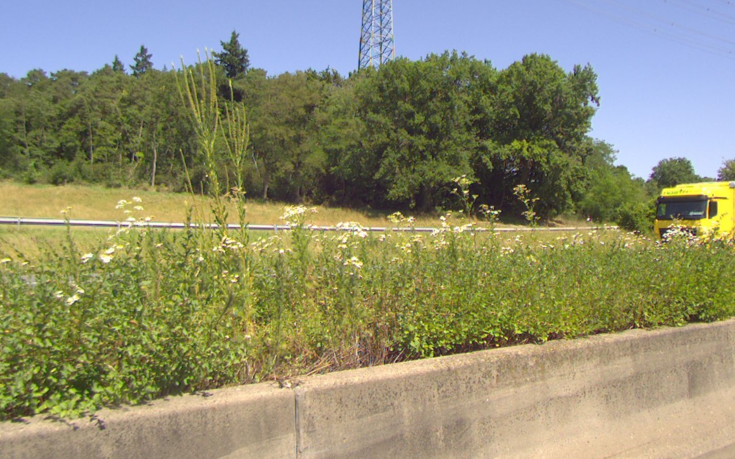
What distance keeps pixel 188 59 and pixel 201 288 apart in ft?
4.03

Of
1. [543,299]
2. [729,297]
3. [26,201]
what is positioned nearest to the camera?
[543,299]

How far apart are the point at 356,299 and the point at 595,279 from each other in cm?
167

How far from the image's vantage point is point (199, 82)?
3.00 meters

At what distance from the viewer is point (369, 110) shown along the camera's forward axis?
5962 centimetres

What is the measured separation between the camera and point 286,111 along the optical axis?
68357 mm

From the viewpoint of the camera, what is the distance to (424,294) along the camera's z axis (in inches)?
130

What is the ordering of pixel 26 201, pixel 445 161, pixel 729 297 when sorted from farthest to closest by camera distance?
pixel 26 201 > pixel 445 161 > pixel 729 297

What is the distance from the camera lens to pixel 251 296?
363 cm

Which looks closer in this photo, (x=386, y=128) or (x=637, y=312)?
(x=637, y=312)

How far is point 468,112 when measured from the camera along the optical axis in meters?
65.9

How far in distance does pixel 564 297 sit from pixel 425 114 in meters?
55.9

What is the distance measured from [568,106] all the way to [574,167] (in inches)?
494

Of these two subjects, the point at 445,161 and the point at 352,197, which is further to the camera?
the point at 352,197

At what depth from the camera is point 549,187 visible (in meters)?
64.8

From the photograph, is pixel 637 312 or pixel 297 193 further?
pixel 297 193

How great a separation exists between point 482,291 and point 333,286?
0.82 meters

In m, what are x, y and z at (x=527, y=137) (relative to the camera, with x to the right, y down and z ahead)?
(16.75, -9.33, 60.42)

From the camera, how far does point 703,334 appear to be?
4.16 metres

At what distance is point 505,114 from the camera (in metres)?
64.4

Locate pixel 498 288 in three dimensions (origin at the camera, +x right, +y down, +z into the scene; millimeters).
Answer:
(796, 347, 3517)

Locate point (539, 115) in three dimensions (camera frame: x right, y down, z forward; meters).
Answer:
(19.23, -12.40, 64.47)

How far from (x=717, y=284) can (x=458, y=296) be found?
249cm
